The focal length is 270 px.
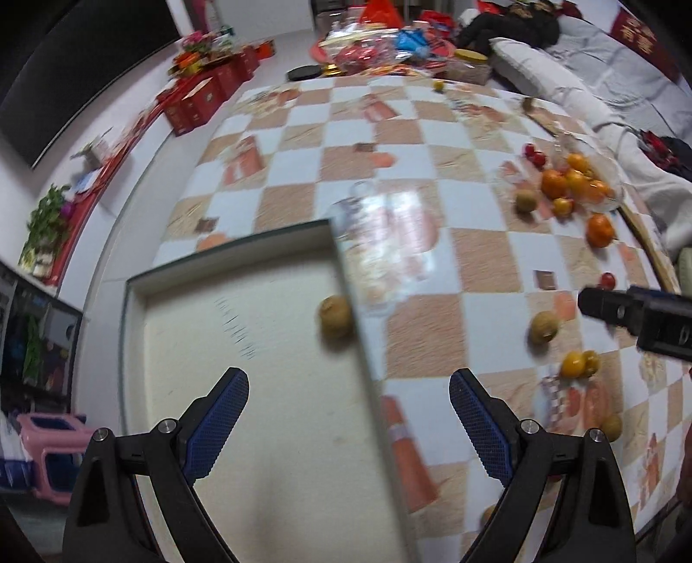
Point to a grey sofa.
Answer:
(606, 78)

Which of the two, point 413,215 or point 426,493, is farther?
point 413,215

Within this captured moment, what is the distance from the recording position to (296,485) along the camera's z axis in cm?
15.3

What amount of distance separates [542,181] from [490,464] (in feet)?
1.016

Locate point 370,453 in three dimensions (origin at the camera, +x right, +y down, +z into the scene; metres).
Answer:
(0.015, 0.109, 0.161)

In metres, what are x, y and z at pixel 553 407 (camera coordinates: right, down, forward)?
(0.168, 0.092, 0.157)

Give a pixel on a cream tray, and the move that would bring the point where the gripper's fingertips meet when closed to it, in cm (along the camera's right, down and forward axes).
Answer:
[189,361], offset (-13.4, 2.1, 6.1)

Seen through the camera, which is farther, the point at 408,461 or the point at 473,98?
the point at 473,98

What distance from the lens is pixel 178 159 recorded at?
1266 mm

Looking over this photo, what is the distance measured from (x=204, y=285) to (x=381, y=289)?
0.158 metres

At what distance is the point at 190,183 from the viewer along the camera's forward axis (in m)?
0.285

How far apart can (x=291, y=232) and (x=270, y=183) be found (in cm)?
11.3

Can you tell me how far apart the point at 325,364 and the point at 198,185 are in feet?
0.904

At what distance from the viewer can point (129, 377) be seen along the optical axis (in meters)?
0.167

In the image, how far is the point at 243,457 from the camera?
0.527ft

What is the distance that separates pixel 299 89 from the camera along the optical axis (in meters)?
0.372

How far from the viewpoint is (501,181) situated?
24.9 centimetres

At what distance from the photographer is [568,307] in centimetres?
18.7
